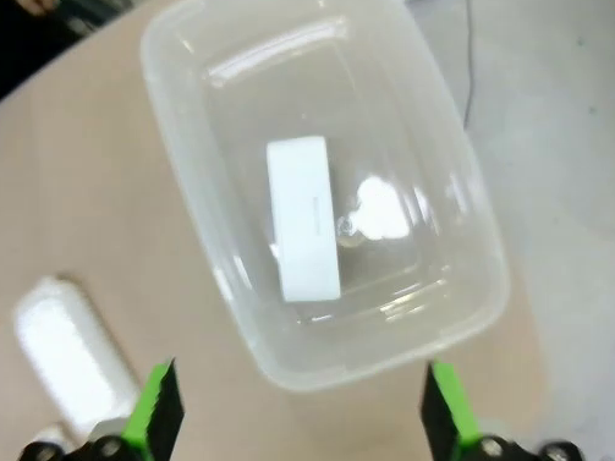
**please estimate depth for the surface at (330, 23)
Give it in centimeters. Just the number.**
42.1

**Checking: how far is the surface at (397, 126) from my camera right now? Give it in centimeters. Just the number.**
41.9

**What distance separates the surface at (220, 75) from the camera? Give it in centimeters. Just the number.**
44.5

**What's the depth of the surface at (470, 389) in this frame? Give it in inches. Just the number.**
16.3

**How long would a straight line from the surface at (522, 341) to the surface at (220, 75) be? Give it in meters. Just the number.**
0.413

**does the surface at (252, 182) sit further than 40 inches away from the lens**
No

